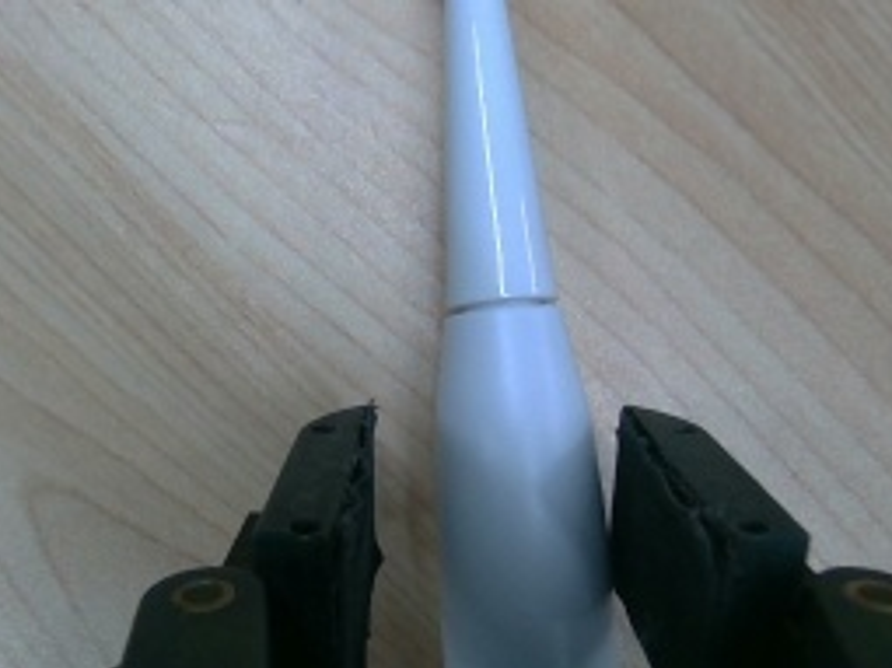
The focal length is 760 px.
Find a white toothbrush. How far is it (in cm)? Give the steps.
Pixel: (515, 526)
Edges: (439, 427), (588, 415)
Span in pixels = sqrt((588 - 439)^2 + (427 - 415)^2) = 149 px
Actual span: about 1.8 cm
Distance = focal length * actual span / span in pixels = 760 * 1.8 / 149 = 9.2 cm
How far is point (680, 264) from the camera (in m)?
0.121
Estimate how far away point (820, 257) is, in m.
0.122
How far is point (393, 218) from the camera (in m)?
0.118
